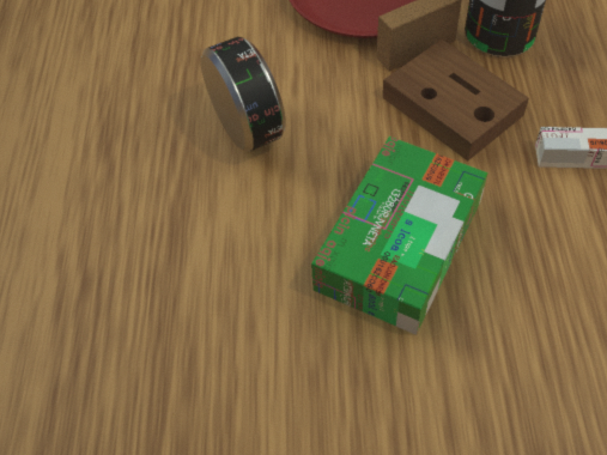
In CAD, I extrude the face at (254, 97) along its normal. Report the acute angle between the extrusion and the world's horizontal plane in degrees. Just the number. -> 40
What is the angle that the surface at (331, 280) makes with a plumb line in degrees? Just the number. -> 0
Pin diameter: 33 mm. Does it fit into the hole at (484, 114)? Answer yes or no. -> No.
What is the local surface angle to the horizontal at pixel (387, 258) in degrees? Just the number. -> 0
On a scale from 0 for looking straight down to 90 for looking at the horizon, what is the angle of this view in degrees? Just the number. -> 35
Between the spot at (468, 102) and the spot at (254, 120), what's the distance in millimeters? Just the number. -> 181
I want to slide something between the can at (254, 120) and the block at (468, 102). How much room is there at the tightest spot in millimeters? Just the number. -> 100
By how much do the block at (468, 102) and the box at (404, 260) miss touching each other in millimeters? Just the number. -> 35
